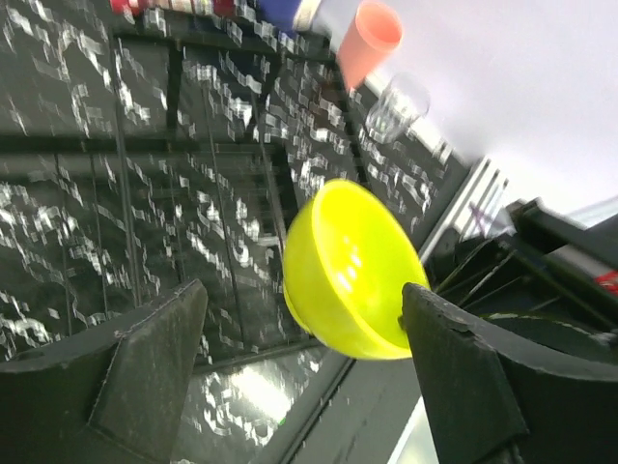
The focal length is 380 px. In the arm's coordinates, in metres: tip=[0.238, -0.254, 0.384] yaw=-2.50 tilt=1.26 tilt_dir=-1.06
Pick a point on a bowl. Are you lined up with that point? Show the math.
Bowl: pixel (351, 258)
Where the gripper would land if lowered vertically: (190, 348)
Gap right in the image ≈ 0.070 m
Gap up in the image ≈ 0.045 m
Image right, in the arm's axes = (cos(yaw), sin(yaw)) = (cos(-2.50), sin(-2.50)) = (-0.801, -0.598)
Image up, in the arm's axes = (-sin(yaw), cos(yaw)) = (0.598, -0.801)
Move = gap right × image right + gap up × image up = 0.070 × (-0.801, -0.598) + 0.045 × (0.598, -0.801) = (-0.029, -0.078) m
Target = tip + move = (0.238, -0.254) + (-0.029, -0.078) = (0.209, -0.332) m
Distance to move = √((-0.029)² + (-0.078)²) = 0.083 m
Lined up (within 0.02 m)? 0.083 ≥ 0.02, so no
